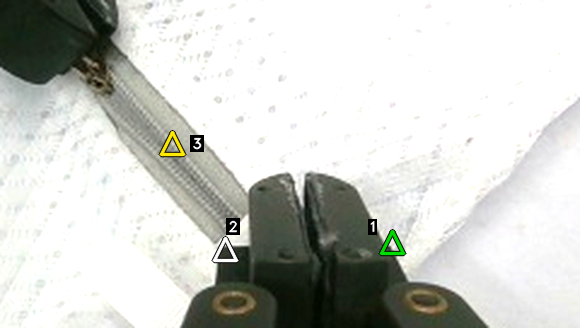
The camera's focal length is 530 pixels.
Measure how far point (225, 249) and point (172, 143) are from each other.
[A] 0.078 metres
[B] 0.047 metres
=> [B] 0.047 metres
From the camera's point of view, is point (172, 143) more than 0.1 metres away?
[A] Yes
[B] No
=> [A] Yes
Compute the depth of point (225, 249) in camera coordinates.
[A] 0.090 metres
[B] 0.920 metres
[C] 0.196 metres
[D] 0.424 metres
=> [A] 0.090 metres
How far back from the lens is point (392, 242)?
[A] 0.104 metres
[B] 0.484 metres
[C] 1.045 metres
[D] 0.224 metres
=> [A] 0.104 metres
